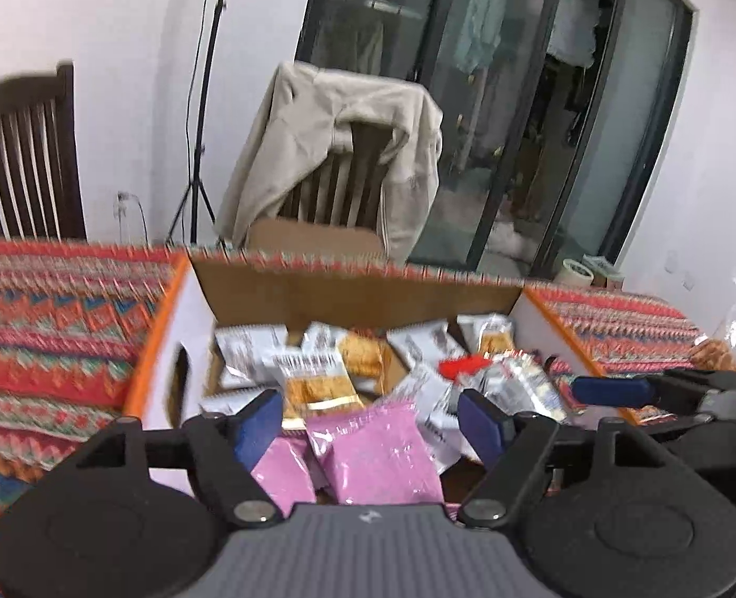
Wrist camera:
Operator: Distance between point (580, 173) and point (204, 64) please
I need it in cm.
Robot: Around 207.6 centimetres, point to point.
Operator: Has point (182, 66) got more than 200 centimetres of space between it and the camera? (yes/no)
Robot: no
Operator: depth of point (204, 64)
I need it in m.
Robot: I'd estimate 1.181 metres.
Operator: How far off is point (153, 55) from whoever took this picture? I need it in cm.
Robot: Around 115.9 centimetres.
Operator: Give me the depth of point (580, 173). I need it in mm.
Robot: The camera is 2035 millimetres from point (580, 173).
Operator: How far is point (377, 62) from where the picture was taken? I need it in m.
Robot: Estimated at 1.727 metres.
